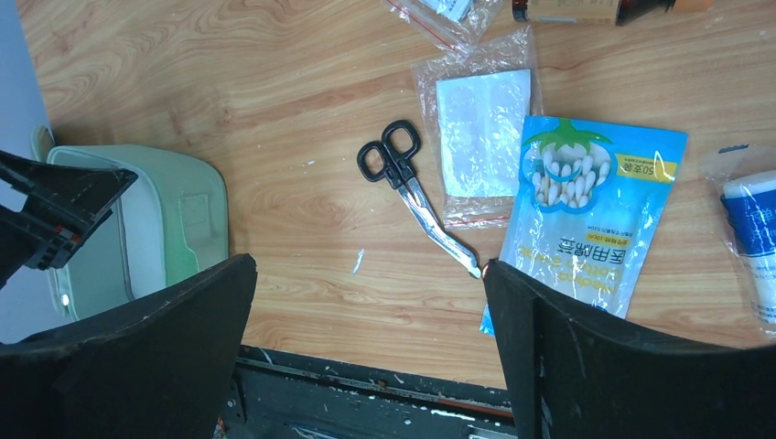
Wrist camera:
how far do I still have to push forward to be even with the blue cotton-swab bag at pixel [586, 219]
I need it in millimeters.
Around 82 millimeters
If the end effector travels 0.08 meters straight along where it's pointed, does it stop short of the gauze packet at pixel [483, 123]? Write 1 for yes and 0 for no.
1
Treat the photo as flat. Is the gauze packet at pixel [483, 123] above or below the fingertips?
Above
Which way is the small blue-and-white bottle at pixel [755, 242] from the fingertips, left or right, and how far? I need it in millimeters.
206 millimeters to the right
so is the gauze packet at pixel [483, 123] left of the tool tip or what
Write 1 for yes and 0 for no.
0
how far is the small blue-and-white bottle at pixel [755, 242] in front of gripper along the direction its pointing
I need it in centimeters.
Around 4.3 centimeters
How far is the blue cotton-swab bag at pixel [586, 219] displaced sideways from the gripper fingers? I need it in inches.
5.5 inches to the right
